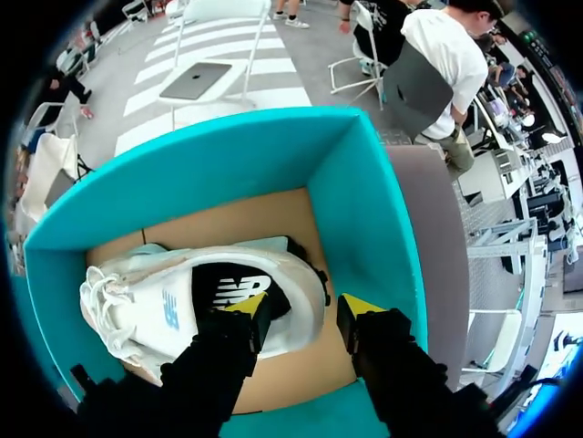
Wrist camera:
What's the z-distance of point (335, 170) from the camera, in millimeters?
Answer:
Roughly 144 millimeters.
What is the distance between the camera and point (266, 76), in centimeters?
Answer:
The camera is 110.2 centimeters from point (266, 76).
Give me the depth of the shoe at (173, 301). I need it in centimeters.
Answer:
Depth: 9.2 centimeters.
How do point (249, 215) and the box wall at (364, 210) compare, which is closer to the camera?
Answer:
It's the box wall at (364, 210).
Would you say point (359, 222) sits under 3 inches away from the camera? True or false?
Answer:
false
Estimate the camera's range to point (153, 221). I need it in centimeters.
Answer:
Point (153, 221) sits about 16.3 centimeters away.
